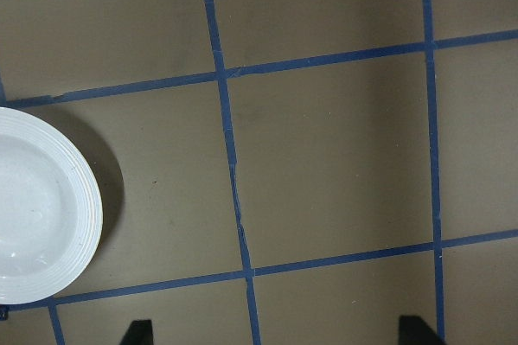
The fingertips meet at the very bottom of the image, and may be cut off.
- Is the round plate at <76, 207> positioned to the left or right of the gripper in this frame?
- Left
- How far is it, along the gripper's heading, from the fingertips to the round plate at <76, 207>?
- 288 mm
